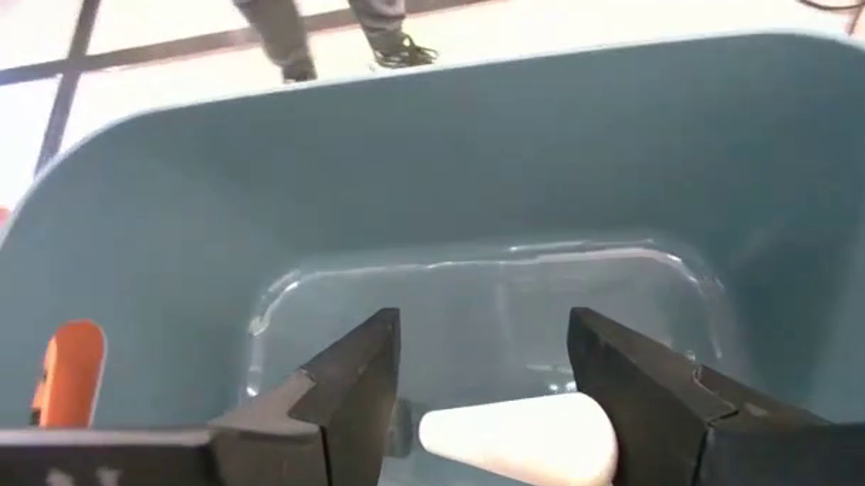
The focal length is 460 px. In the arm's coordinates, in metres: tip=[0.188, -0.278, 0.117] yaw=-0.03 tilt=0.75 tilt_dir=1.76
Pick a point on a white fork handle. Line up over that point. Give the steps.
White fork handle: pixel (519, 439)
Where the gripper would land: (524, 381)
Gap right in the image ≈ 0.006 m
Gap up in the image ≈ -0.023 m
Image right, in the arm's axes = (cos(yaw), sin(yaw)) = (cos(-0.03), sin(-0.03)) = (1.000, -0.030)
Image up, in the arm's axes = (-sin(yaw), cos(yaw)) = (0.030, 1.000)
Move = gap right * image right + gap up * image up = 0.006 * (1.000, -0.030) + (-0.023) * (0.030, 1.000) = (0.005, -0.023) m
New position = tip + move = (0.188, -0.278) + (0.005, -0.023) = (0.193, -0.301) m
Length of the move = sqrt(0.005^2 + (-0.023)^2) = 0.024 m
Lined up before moving (within 0.02 m)? 0.024 >= 0.02, so no
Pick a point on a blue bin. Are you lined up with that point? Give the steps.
Blue bin: pixel (469, 186)
Where the gripper would land: (524, 381)
Gap right in the image ≈ -0.016 m
Gap up in the image ≈ 0.073 m
Image right, in the arm's axes = (cos(yaw), sin(yaw)) = (cos(-0.03), sin(-0.03)) = (1.000, -0.030)
Image up, in the arm's axes = (-sin(yaw), cos(yaw)) = (0.030, 1.000)
Move = gap right * image right + gap up * image up = -0.016 * (1.000, -0.030) + 0.073 * (0.030, 1.000) = (-0.014, 0.073) m
New position = tip + move = (0.188, -0.278) + (-0.014, 0.073) = (0.174, -0.205) m
Length of the move = sqrt((-0.014)^2 + 0.073^2) = 0.074 m
Lined up (within 0.02 m)? 0.074 >= 0.02, so no
